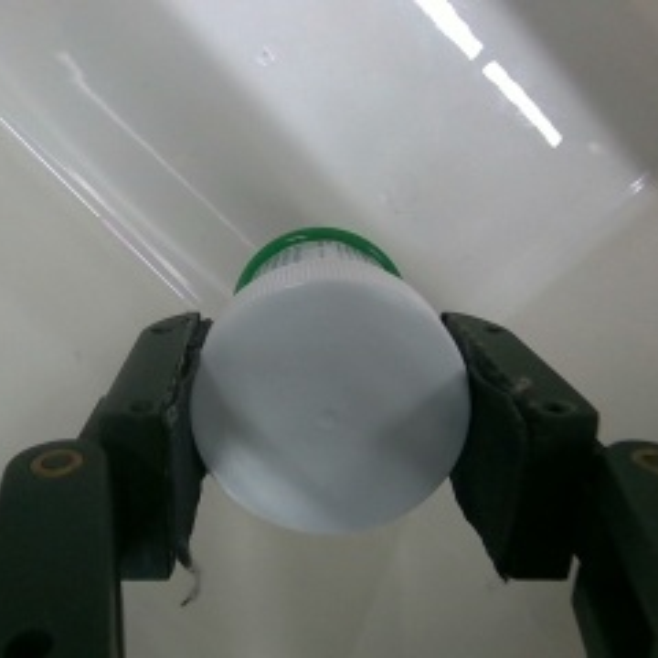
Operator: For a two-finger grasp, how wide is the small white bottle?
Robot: ~1.6 in.
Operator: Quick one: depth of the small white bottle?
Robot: ~3.4 in.
